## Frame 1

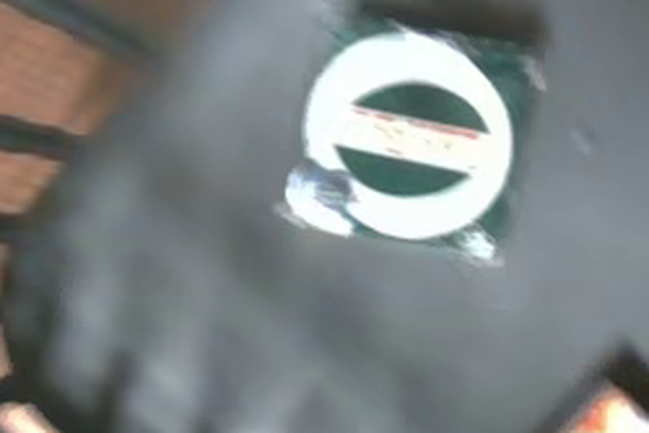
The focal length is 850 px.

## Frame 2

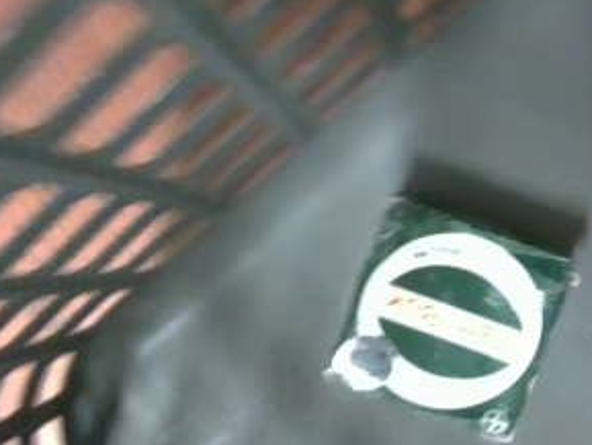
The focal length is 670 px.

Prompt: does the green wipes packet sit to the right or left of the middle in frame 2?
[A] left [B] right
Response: [B] right

